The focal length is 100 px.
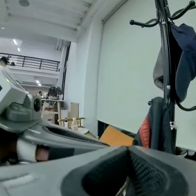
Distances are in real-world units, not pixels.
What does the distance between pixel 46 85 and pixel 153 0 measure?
7.854 m

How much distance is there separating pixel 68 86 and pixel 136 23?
2780 mm

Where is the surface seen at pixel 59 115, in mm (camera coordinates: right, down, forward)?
(-916, 408, 2546)

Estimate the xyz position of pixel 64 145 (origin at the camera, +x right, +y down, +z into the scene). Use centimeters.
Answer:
(-3.4, 4.6, 10.0)

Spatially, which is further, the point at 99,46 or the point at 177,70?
the point at 99,46

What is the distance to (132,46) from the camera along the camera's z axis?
1005mm

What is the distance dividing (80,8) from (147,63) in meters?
2.100

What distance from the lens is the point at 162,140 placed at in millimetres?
169

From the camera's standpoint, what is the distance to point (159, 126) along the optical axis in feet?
0.566

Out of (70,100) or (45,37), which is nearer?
(70,100)

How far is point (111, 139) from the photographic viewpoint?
32.15 inches

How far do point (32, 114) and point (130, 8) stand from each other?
1588mm

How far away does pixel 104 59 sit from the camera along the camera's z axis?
1586 millimetres

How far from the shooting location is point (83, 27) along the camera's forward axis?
87.70 inches

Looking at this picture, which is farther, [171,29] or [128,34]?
[128,34]

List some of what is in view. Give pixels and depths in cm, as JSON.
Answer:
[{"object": "rack", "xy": [165, 55], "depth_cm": 27.5}]

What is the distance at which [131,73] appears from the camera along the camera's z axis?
1.005m

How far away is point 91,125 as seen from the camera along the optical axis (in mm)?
1701
